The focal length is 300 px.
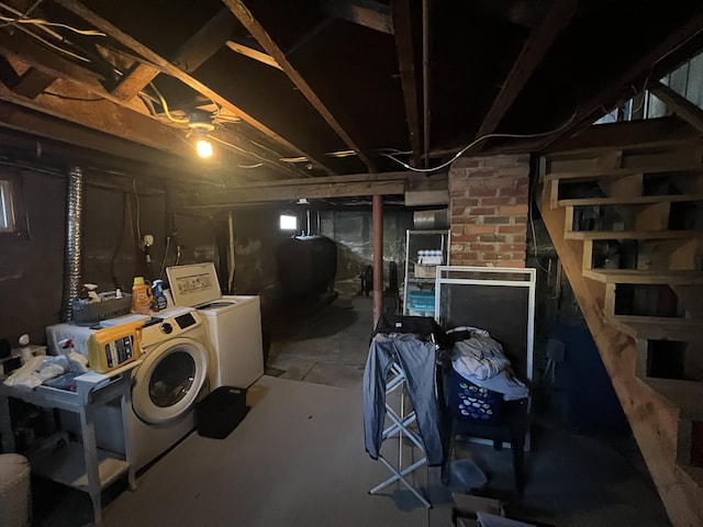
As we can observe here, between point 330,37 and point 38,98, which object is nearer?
point 330,37

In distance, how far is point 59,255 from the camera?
7.52 feet

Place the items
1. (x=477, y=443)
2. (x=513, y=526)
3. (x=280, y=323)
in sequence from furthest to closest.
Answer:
(x=280, y=323) → (x=477, y=443) → (x=513, y=526)

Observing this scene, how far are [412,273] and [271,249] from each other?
2745mm

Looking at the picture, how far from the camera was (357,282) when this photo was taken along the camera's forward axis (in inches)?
297

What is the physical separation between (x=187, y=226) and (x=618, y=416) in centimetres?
440

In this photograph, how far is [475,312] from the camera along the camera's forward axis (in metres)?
2.27

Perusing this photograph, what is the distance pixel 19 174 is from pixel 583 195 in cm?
415

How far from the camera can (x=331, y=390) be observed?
298 cm

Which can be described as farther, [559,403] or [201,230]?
[201,230]

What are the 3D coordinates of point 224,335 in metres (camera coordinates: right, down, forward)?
(-1.09, 0.62, 2.61)

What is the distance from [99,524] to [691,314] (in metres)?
3.14

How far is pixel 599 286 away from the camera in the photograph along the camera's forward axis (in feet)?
5.16

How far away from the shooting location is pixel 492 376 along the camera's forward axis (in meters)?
1.72

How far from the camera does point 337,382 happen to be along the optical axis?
314 cm

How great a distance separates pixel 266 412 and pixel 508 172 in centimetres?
274

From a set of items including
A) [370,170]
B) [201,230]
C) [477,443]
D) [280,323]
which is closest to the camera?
[477,443]

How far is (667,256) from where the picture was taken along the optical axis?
1717 mm

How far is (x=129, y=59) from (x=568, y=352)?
3.32 metres

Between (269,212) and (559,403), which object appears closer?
(559,403)

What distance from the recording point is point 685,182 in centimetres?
177

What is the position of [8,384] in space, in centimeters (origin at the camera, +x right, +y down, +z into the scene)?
(-187, 66, 165)

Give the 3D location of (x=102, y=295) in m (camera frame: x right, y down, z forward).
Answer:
(-1.83, 0.24, 2.23)
